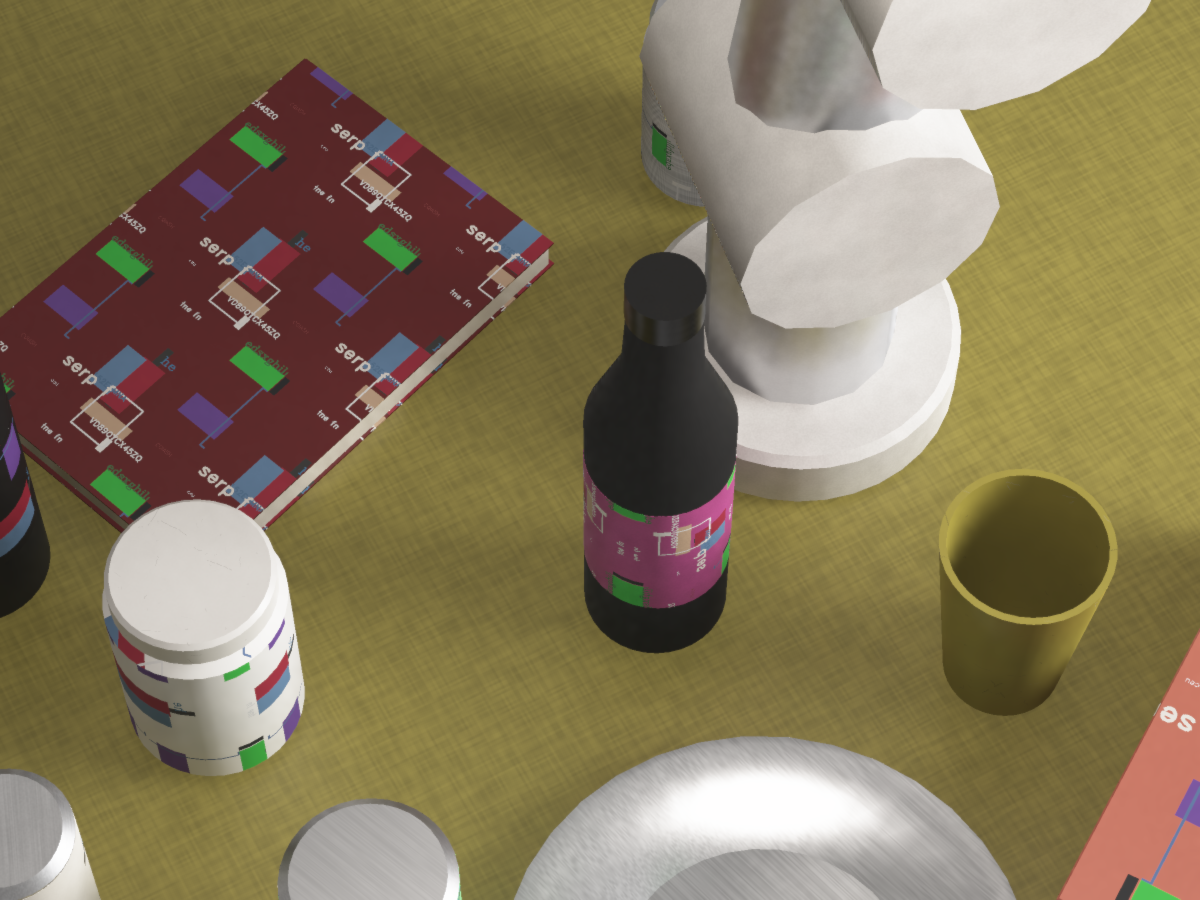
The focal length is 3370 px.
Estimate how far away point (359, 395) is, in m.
1.446
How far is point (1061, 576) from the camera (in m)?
1.368
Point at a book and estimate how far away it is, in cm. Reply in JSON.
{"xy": [259, 309], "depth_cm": 146.9}
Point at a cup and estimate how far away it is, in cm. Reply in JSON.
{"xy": [1019, 571], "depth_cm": 138.2}
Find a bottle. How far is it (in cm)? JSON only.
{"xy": [659, 468], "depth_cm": 127.8}
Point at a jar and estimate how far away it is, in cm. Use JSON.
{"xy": [203, 637], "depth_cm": 127.9}
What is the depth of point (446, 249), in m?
1.485
